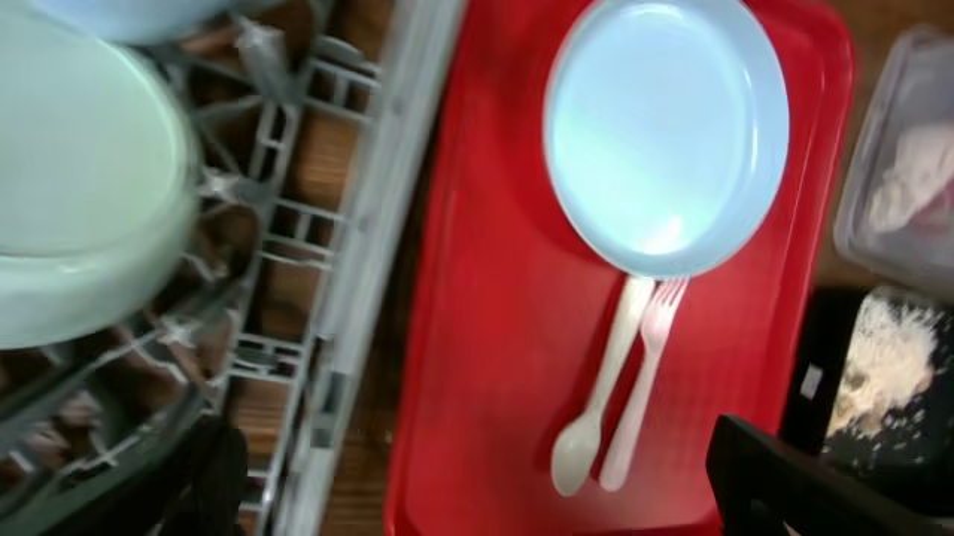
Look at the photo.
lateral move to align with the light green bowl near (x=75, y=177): 12 centimeters left
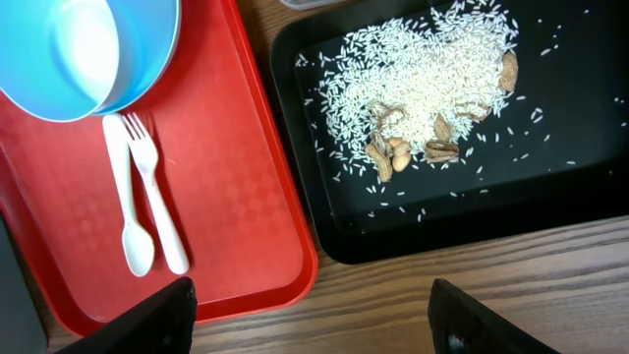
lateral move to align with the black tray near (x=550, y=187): 19 centimeters right
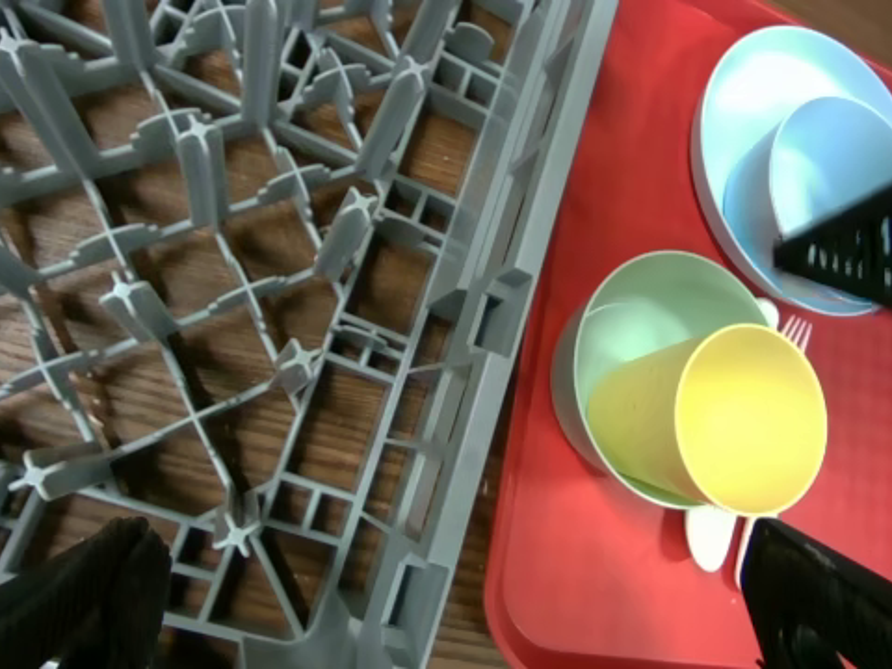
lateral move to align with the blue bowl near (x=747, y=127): 18 centimeters right
